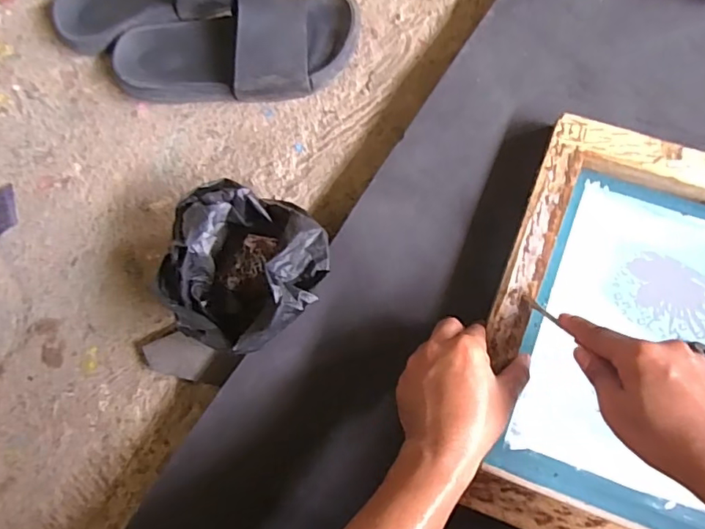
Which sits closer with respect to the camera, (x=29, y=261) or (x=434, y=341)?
(x=434, y=341)

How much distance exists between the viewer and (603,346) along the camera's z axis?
1.317 ft

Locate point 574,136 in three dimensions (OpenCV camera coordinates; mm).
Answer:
(212, -122, 493)

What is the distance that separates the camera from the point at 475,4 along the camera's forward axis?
592 mm

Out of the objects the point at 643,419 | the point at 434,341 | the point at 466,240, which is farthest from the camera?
the point at 466,240

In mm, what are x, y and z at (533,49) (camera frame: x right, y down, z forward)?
(188, -223, 536)

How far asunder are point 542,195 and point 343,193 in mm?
215

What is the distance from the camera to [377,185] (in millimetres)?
542

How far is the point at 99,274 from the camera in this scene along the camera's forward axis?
0.622 metres

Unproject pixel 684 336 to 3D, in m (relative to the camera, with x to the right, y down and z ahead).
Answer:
(0.313, 0.068, 0.479)

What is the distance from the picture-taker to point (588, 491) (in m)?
0.478

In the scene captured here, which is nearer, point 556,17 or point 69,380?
point 556,17

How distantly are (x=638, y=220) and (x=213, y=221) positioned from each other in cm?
40.9

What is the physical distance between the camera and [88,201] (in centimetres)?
63.3

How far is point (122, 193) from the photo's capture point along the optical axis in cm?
63.0

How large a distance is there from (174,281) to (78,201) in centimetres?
19.8

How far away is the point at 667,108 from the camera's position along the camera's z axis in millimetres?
508

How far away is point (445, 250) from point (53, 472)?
1.579 feet

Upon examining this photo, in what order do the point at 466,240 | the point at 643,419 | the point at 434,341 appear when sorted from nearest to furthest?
the point at 643,419 < the point at 434,341 < the point at 466,240

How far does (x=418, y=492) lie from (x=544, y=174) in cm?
30.6

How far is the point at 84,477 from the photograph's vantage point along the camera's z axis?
1.933 feet

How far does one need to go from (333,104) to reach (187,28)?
17.9cm

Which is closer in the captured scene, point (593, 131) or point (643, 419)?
point (643, 419)
